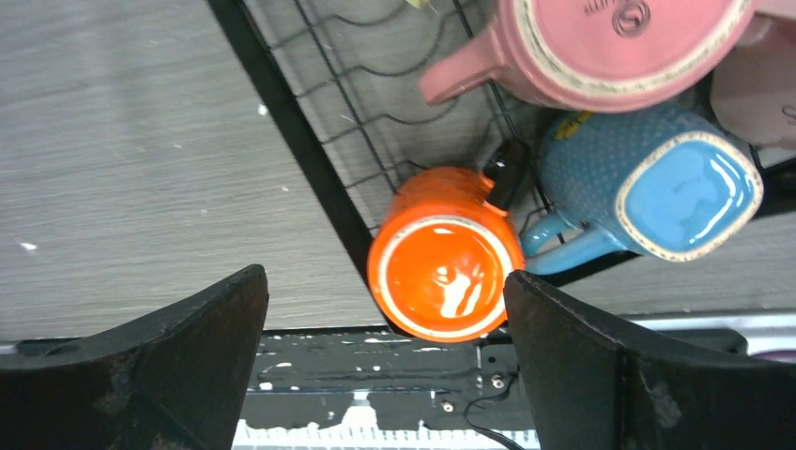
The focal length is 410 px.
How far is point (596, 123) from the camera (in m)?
0.202
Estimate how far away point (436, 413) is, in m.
0.371
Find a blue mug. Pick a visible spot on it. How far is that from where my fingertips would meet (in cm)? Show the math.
Where the fingertips would meet: at (384, 279), depth: about 14.9 cm
Blue mug: at (650, 183), depth: about 16.5 cm
Ahead = object depth - fingertip depth = 16.5 - 14.9 = 1.6 cm
Right of the fingertips: about 10.9 cm
Down from the fingertips: about -3.7 cm
Total distance = sqrt(ahead^2 + right^2 + down^2) = sqrt(1.6^2 + 10.9^2 + (-3.7)^2) = 11.6 cm
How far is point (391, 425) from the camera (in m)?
0.383
